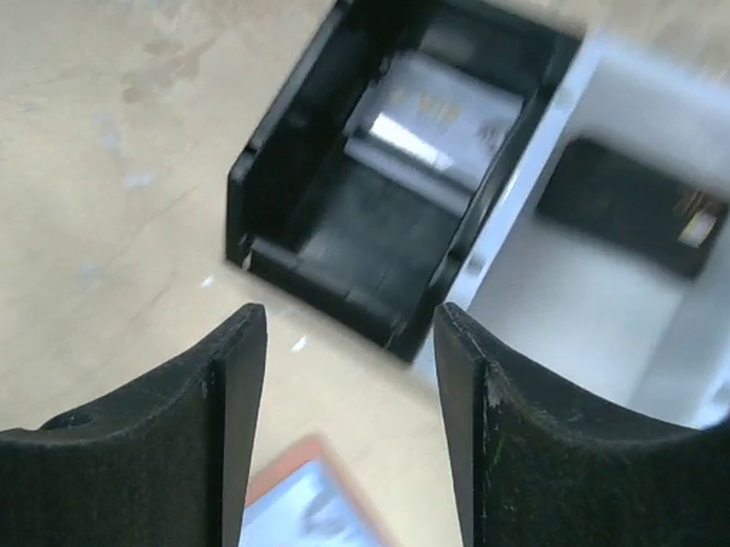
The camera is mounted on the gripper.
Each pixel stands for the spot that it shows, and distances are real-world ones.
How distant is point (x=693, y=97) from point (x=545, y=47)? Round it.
7 cm

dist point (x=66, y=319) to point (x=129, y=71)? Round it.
18 cm

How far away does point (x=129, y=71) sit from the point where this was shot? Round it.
38 cm

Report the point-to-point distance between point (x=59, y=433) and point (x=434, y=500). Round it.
28 cm

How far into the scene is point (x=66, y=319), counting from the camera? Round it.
36 cm

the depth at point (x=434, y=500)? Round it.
31 cm

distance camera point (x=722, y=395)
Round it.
22 cm

